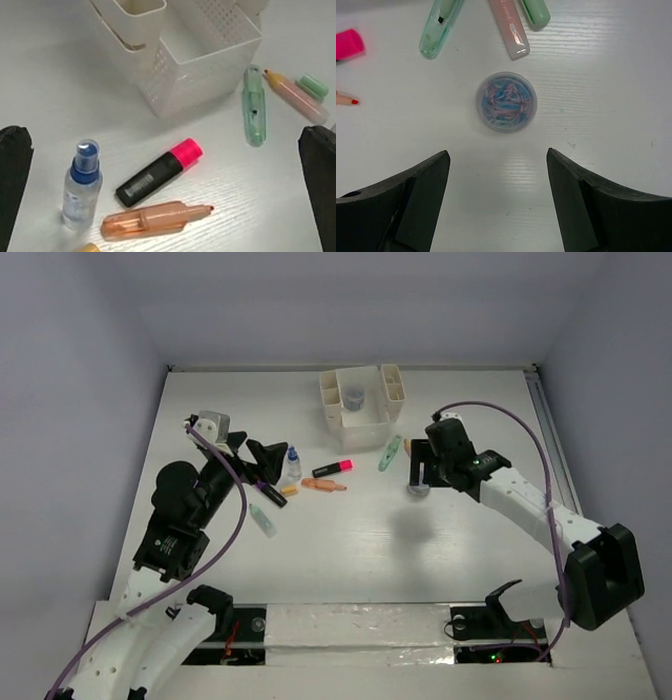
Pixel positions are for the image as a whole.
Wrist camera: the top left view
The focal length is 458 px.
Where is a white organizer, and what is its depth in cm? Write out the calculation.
Position in the image: (190, 73)
Opposite edges: (97, 36), (265, 7)
Size in the image = sqrt((265 - 97)**2 + (36 - 7)**2) = 170 px
Actual size ~ 19.7 cm
Depth = focal length * actual size / size in the image = 458 * 19.7 / 170 = 53.1 cm
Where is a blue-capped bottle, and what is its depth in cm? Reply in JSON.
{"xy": [82, 181], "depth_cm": 36.7}
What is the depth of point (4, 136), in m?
0.133
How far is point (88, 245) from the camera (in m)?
0.413
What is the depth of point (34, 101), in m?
0.515
